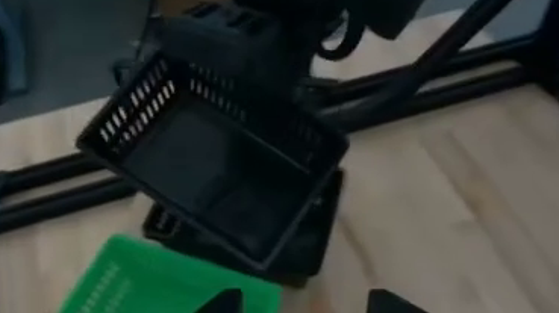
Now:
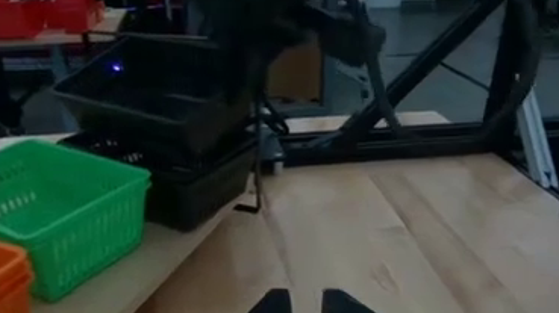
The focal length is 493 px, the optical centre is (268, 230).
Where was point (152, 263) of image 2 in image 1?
out of view
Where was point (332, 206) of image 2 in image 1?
[398, 197]
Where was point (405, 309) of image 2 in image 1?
out of view
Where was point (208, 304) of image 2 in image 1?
out of view
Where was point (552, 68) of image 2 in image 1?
out of view
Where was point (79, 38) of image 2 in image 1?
out of view
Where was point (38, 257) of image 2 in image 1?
out of view
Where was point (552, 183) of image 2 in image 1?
out of view
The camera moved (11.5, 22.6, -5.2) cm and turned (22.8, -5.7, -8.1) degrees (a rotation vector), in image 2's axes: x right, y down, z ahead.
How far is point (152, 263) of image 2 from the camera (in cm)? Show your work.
Match in image 1: out of view, so can't triangulate
Depth: about 38.4 cm
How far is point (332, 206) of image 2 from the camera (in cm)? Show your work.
Match in image 1: (398, 197)
Lens distortion: small
With the camera's turn undone = (398, 197) rotated by (-22.8, 5.7, 8.1) degrees = (452, 426)
Parallax in y = 426 - 206 = 220 px
Pixels from centre = 426 - 230 = 196 px
Depth = (focal length * move down - pixels from centre * move ahead) / parallax = (493 * 22.6 - 196 * (-5.2)) / 220 = (11141.8 - (-1019.2)) / 220 = 12161 / 220 = 55.3 cm
